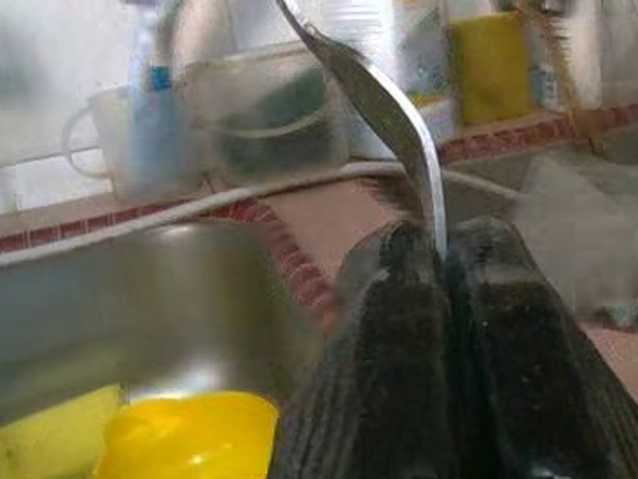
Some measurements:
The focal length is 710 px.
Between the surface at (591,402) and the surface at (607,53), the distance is 59.8 centimeters.
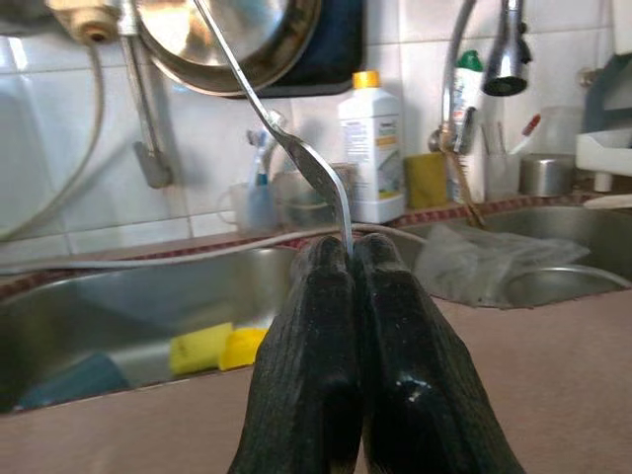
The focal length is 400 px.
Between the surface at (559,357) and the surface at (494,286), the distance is 34.4 centimeters.
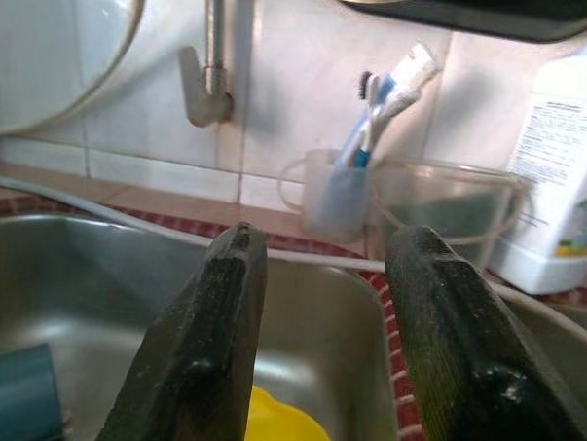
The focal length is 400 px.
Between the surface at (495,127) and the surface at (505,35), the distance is 8.1 centimeters.
